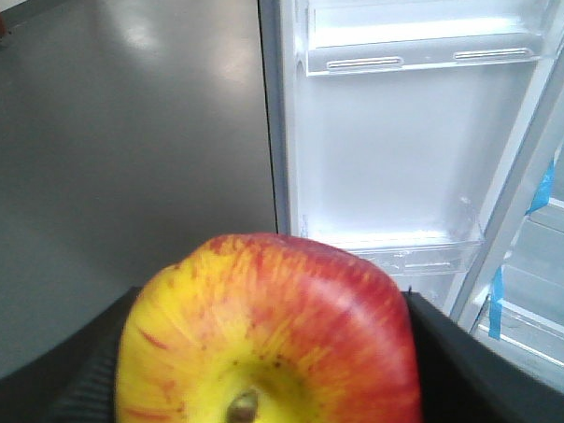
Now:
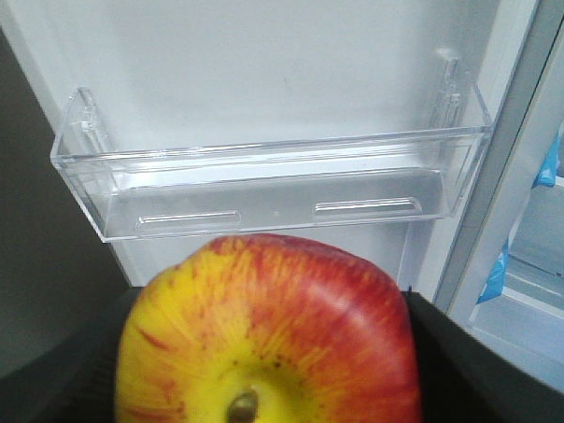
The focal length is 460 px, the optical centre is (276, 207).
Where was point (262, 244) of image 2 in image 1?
moved
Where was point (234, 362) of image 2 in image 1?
moved
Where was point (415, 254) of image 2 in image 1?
[504, 123]
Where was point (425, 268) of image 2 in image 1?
[512, 133]
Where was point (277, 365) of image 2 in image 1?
moved
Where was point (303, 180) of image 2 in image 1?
[442, 40]
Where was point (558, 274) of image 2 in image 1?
out of view
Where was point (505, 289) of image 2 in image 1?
[550, 200]
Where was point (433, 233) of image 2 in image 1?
[525, 98]
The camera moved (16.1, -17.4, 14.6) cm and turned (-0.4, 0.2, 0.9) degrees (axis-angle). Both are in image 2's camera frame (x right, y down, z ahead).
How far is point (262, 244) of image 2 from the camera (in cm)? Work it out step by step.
In image 1: it moved, so can't triangulate
Depth ≈ 9.8 cm
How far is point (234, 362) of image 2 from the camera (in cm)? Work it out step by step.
In image 1: it moved, so can't triangulate
Depth ≈ 8.5 cm
